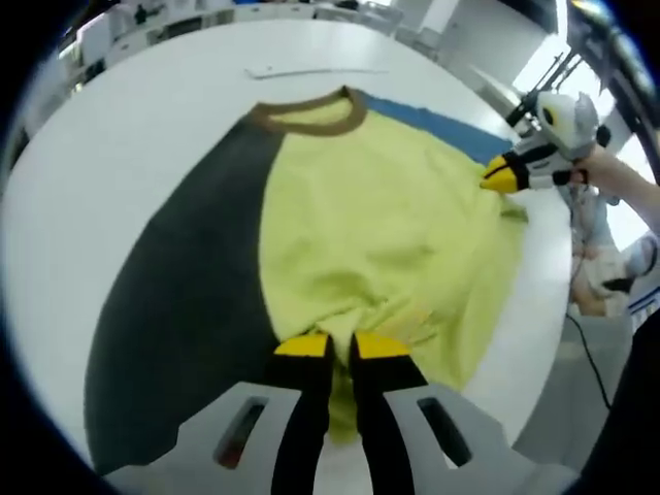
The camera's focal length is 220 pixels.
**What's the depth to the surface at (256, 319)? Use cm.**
11.2 cm.

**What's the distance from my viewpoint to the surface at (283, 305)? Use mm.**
118 mm.

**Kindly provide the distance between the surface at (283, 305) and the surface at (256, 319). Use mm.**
18 mm.

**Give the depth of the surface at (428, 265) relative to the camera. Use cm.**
15.3 cm.

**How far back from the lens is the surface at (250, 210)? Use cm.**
13.9 cm.

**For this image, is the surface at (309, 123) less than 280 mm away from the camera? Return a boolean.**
True

